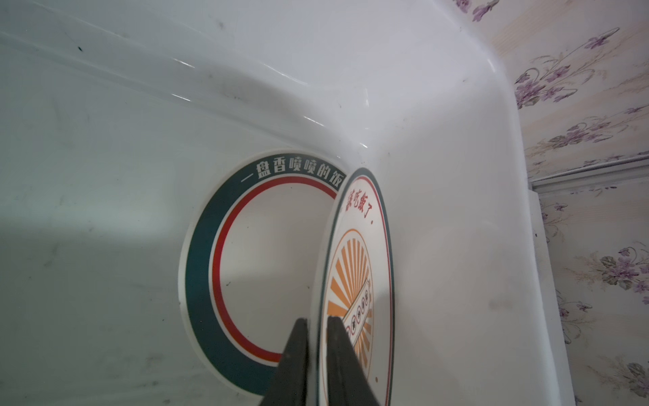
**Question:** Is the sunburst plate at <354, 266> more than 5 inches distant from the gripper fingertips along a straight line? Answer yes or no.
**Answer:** No.

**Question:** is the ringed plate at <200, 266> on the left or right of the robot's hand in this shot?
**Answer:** Left.

